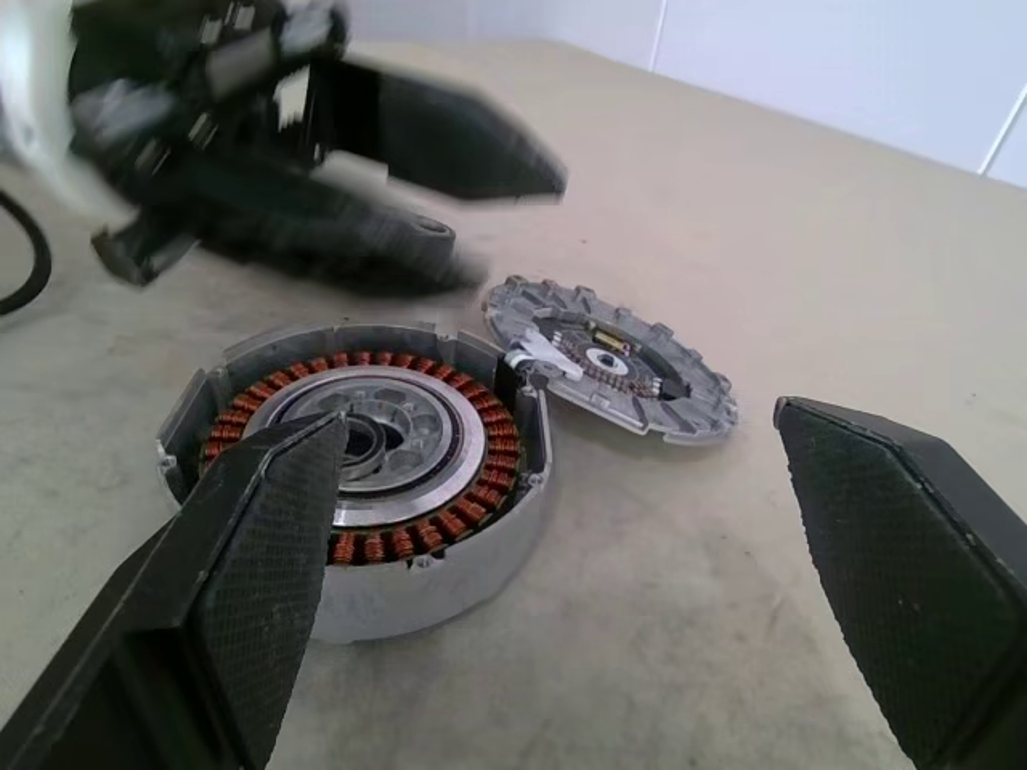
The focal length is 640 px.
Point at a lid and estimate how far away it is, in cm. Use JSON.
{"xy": [615, 364], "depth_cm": 17.9}
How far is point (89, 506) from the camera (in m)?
0.133
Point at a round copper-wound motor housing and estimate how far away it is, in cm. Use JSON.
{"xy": [440, 512], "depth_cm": 12.0}
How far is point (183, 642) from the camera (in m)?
0.055
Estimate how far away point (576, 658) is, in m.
0.118
